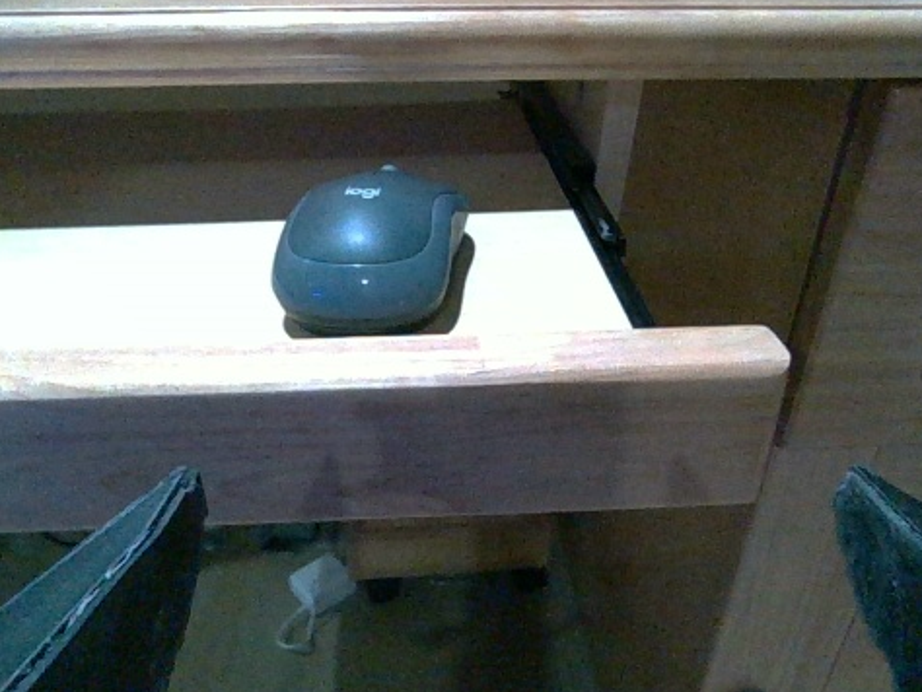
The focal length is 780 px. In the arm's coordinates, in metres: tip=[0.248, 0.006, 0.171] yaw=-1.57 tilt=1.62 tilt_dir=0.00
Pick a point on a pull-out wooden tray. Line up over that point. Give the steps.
Pull-out wooden tray: pixel (296, 376)
Where the gripper would land: below the image
Error right in the image ≈ -0.047 m
Error up in the image ≈ 0.089 m
Image right, in the arm's axes = (cos(yaw), sin(yaw)) = (cos(-1.57), sin(-1.57)) = (0.001, -1.000)
Image up, in the arm's axes = (-sin(yaw), cos(yaw)) = (1.000, 0.001)
Move = error right × image right + error up × image up = -0.047 × (0.001, -1.000) + 0.089 × (1.000, 0.001) = (0.089, 0.047) m
New position = tip + move = (0.248, 0.006) + (0.089, 0.047) = (0.337, 0.053) m
Length of the move = √(0.089² + 0.047²) = 0.101 m
Lined up before the move (within 0.02 m)? 0.101 ≥ 0.02, so no
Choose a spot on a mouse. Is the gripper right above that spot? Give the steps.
Mouse: pixel (368, 247)
Where the gripper would land: below the image
Error right in the image ≈ -0.033 m
Error up in the image ≈ 0.138 m
Image right, in the arm's axes = (cos(yaw), sin(yaw)) = (cos(-1.57), sin(-1.57)) = (0.001, -1.000)
Image up, in the arm's axes = (-sin(yaw), cos(yaw)) = (1.000, 0.001)
Move = error right × image right + error up × image up = -0.033 × (0.001, -1.000) + 0.138 × (1.000, 0.001) = (0.138, 0.033) m
New position = tip + move = (0.248, 0.006) + (0.138, 0.033) = (0.386, 0.039) m
Length of the move = √(0.138² + 0.033²) = 0.142 m
Lined up (within 0.02 m)? 0.142 ≥ 0.02, so no
